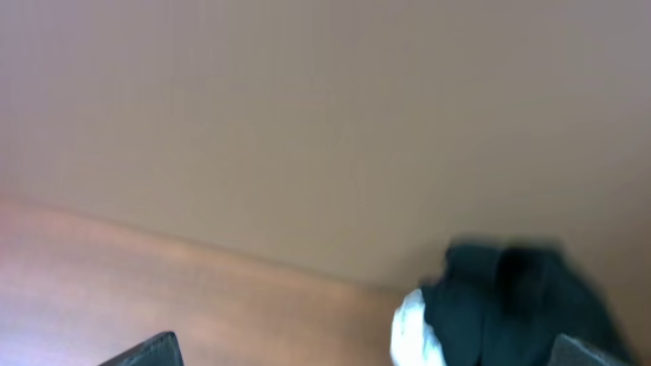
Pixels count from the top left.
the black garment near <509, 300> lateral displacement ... Right: 147 mm.
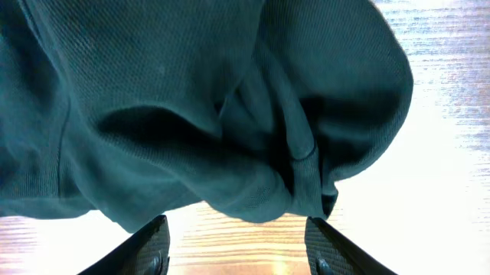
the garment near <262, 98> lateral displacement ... Right: 11 mm.
